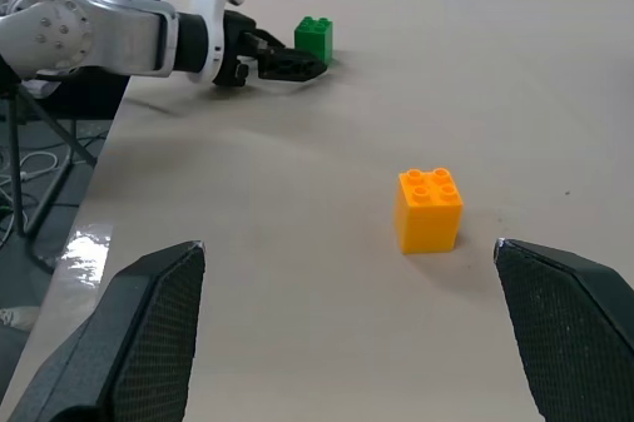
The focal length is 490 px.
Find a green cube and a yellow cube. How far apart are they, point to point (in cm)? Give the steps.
Green cube: at (313, 33), depth ~ 42.9 cm
Yellow cube: at (427, 199), depth ~ 24.7 cm
Gap across the image ~ 15.8 cm
Depth gap = 42.9 - 24.7 = 18.2 cm
Total distance = sqrt(gap across the image**2 + depth gap**2) = sqrt(15.8**2 + 18.2**2) = 24.1 cm
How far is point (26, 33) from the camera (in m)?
0.310
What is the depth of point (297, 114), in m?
0.402
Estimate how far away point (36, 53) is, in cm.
31.8
